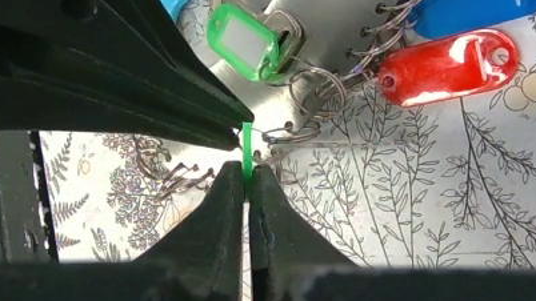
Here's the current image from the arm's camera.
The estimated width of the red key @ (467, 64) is 2 centimetres.
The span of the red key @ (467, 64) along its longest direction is 5 centimetres.
